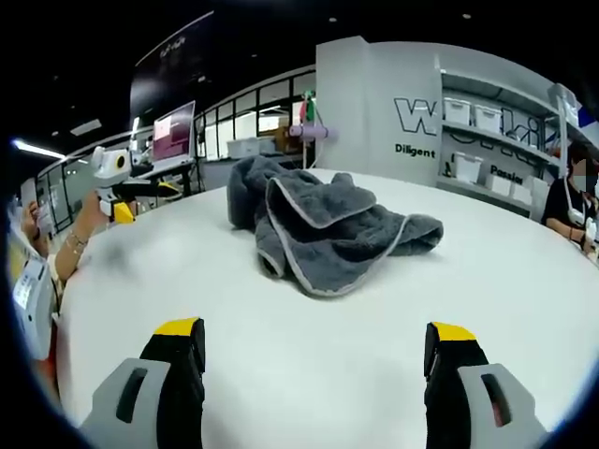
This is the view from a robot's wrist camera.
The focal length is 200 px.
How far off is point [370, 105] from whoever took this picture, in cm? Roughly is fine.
~210 centimetres
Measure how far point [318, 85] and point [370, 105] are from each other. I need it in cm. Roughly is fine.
~80 centimetres
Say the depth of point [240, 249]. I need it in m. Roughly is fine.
~0.29 metres
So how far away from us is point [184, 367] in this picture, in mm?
~56 millimetres
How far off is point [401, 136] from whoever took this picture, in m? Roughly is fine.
~2.09 metres
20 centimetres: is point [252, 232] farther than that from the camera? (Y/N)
Y
